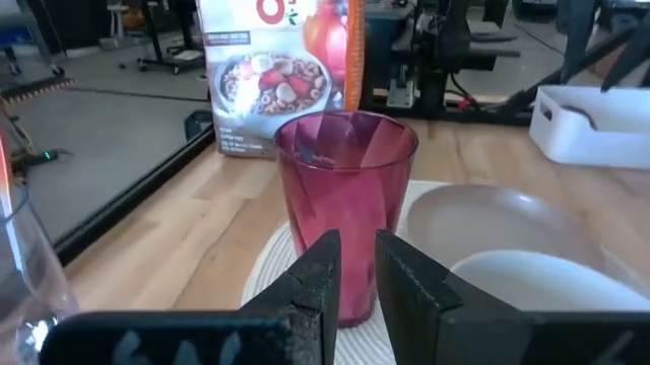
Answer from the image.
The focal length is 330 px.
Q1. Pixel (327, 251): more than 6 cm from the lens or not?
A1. yep

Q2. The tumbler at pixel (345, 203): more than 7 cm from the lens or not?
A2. yep

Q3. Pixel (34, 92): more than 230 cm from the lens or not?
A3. yep

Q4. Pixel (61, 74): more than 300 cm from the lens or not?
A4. yep

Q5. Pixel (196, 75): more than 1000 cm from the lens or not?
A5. nope

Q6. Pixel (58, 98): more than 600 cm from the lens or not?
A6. nope

